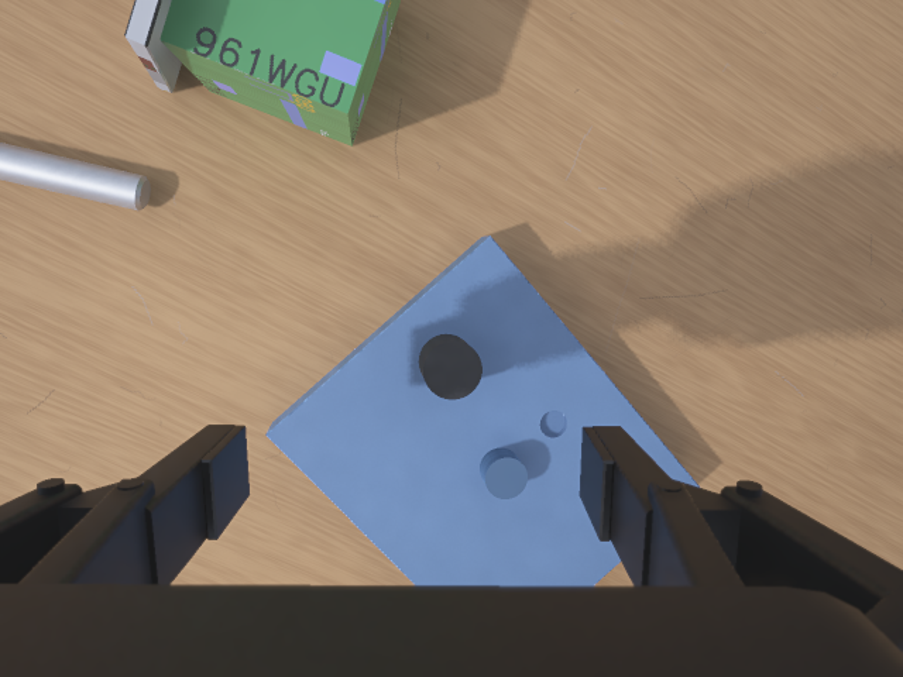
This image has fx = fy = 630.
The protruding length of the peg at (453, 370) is 1.9 centimeters.
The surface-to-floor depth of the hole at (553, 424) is 0.3 centimeters.
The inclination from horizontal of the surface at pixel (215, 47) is 0 degrees.
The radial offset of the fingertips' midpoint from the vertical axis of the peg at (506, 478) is 4.5 centimeters.
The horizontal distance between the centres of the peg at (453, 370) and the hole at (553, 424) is 4.8 centimeters.
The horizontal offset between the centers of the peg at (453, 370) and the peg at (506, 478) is 4.6 centimeters.
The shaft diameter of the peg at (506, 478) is 1.6 centimeters.
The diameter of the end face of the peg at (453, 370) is 2.0 centimeters.
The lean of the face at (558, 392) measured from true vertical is 90 degrees.
